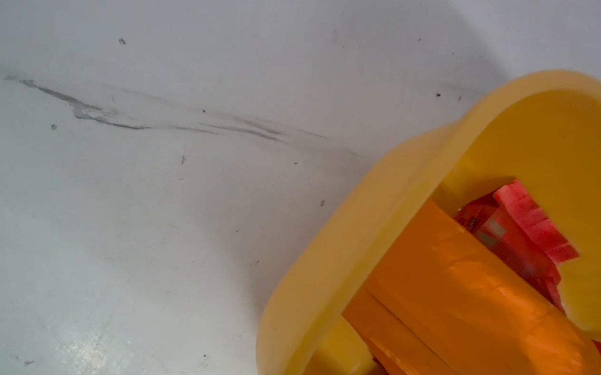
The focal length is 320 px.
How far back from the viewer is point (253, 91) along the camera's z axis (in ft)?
0.49

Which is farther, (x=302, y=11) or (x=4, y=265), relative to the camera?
(x=302, y=11)

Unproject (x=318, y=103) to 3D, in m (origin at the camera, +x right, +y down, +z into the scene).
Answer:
(0.007, -0.037, 0.159)

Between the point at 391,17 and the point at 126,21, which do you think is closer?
the point at 126,21

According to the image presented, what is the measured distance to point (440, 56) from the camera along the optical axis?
0.18 metres

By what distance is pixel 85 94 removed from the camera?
0.410 feet

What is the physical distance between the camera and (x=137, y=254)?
13.1 cm

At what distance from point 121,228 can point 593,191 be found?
196 millimetres

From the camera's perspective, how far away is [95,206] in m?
0.12

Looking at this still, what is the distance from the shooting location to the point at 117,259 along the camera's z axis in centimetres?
12.8

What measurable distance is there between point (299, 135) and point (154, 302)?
0.326 ft

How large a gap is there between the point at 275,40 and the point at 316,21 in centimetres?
2.3

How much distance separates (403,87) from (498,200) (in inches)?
2.63

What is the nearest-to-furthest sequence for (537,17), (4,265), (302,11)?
(4,265), (302,11), (537,17)

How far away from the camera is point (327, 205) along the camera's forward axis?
160 mm

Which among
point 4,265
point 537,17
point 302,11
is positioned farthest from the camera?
point 537,17

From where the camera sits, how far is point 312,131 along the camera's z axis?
0.16 metres

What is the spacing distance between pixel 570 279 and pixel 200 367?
18.7 cm

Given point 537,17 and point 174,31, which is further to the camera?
point 537,17

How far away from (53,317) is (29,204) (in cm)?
4.6

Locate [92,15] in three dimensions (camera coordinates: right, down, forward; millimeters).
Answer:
(-87, -67, 127)

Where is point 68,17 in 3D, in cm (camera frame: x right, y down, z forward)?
(-9.5, -6.6, 12.4)

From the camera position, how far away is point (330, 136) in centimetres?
16.1
